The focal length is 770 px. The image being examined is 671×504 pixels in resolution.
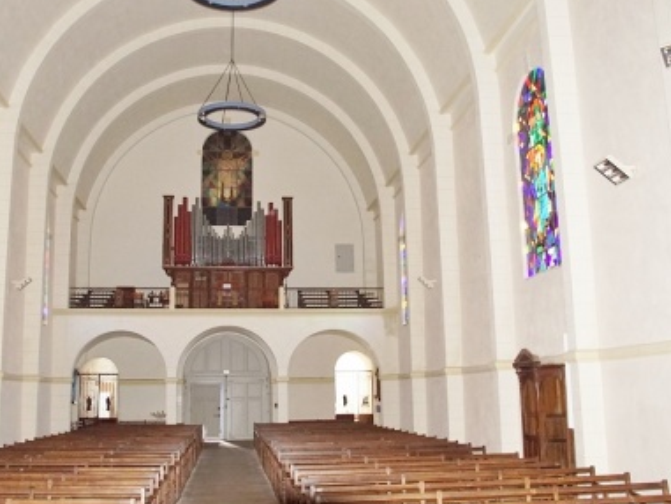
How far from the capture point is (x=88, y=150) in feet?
71.6

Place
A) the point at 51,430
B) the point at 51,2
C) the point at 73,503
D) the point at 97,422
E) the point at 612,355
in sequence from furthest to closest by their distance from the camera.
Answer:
the point at 97,422 > the point at 51,430 > the point at 51,2 > the point at 612,355 > the point at 73,503

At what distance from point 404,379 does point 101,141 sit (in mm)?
11230

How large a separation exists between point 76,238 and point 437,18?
1437 cm

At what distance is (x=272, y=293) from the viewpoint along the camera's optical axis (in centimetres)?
2290

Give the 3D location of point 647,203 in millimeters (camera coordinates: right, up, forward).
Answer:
(3589, 565, 9112)

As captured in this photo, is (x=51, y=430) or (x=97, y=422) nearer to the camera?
(x=51, y=430)

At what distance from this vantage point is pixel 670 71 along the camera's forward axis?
305 inches

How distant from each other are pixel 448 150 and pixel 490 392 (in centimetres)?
540

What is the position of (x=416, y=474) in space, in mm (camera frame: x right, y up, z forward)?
(854, -2368, 8348)

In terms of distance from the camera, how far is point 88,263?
2486 centimetres

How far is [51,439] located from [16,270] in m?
4.23

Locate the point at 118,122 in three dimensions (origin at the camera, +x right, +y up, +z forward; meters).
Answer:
(-6.50, 3.88, 22.65)

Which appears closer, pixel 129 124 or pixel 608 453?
pixel 608 453

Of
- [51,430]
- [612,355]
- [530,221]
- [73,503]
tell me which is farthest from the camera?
[51,430]

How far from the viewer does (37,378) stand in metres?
17.8

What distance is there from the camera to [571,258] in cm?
1049

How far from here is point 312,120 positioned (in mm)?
24999

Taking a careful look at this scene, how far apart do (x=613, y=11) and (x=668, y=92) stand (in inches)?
92.5

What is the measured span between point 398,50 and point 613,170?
8149mm

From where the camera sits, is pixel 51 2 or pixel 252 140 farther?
pixel 252 140

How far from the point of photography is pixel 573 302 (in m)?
10.4

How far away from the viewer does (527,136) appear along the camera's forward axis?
42.1 ft
